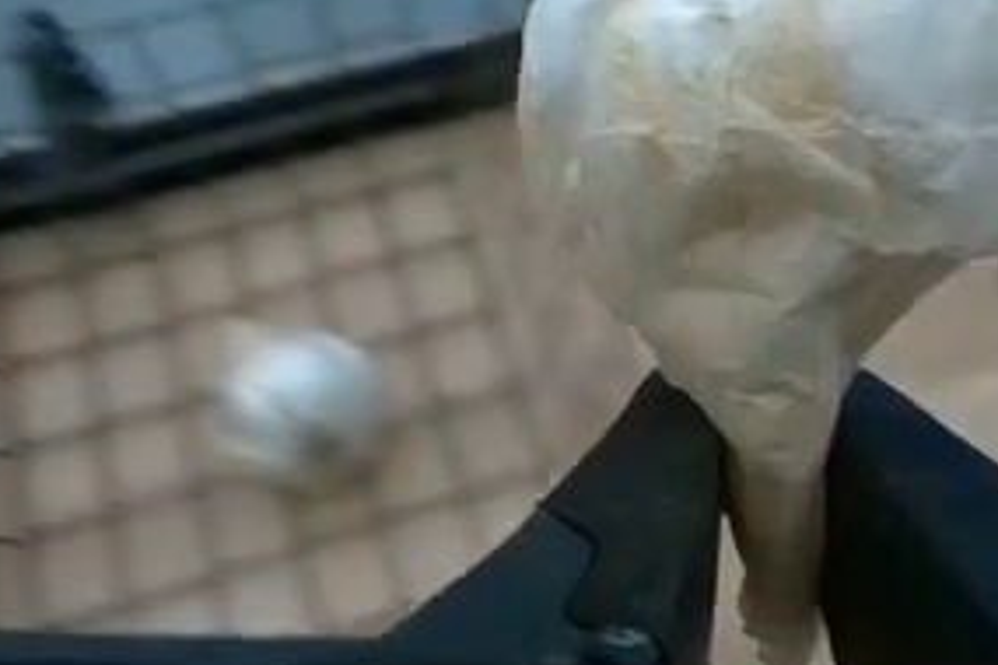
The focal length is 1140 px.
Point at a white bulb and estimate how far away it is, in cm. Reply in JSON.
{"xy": [302, 386], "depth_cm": 35.7}
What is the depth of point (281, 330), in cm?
39.0
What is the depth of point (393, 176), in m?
0.42
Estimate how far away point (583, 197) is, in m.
0.09
